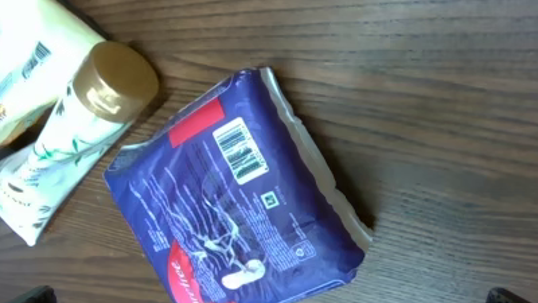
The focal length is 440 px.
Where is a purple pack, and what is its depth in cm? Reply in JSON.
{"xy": [230, 202], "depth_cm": 23.8}
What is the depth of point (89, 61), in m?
0.263
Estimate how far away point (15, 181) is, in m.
0.314
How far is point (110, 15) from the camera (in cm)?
30.6
